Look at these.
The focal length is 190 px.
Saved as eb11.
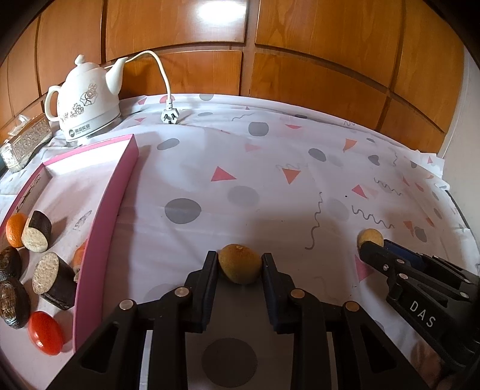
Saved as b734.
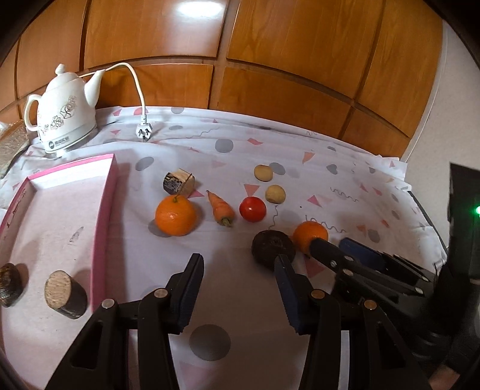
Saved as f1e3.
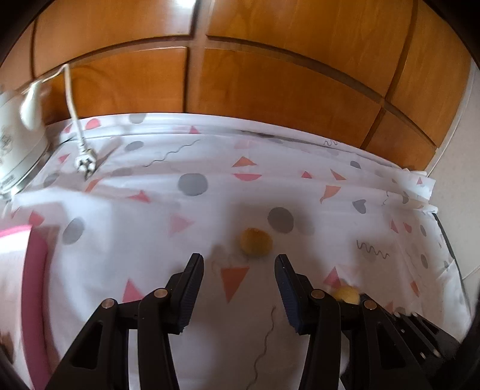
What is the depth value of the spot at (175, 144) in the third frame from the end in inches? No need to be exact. About 9 inches.
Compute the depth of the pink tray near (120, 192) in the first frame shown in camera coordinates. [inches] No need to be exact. About 6 inches.
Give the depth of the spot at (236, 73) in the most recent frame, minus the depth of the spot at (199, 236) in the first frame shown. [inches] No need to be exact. 4 inches.
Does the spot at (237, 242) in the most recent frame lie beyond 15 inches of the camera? No.
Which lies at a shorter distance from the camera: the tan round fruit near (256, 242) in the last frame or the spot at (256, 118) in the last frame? The tan round fruit near (256, 242) in the last frame.
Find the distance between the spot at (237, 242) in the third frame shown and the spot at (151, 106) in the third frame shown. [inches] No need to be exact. About 11 inches.
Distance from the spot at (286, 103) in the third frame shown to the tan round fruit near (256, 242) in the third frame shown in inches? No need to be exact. About 10 inches.
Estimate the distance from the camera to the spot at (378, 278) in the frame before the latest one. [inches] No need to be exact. About 3 inches.
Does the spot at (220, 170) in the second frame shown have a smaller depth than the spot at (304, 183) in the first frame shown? No.
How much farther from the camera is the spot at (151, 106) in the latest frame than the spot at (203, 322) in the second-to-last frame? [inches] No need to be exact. 5 inches.
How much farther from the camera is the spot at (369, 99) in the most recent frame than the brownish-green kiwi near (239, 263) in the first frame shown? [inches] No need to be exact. 6 inches.
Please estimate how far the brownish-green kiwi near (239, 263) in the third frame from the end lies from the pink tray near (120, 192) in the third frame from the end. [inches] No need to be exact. About 5 inches.
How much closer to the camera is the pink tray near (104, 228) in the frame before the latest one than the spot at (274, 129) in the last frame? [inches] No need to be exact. 6 inches.
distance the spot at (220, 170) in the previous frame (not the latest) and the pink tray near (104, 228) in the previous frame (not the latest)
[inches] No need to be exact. About 7 inches.
